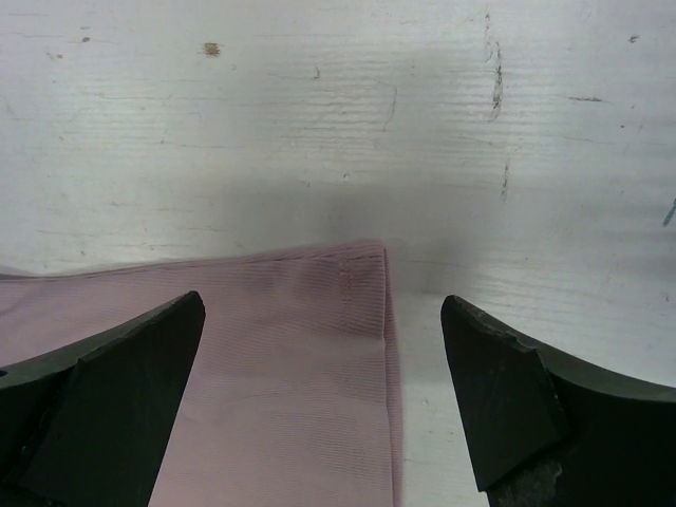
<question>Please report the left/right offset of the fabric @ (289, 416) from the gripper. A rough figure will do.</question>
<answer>2 cm to the left</answer>
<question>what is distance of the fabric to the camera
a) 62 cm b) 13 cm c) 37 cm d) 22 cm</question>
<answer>d</answer>
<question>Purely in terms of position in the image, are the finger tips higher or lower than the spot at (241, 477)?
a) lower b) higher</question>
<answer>b</answer>
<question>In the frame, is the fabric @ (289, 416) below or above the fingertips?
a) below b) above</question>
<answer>a</answer>
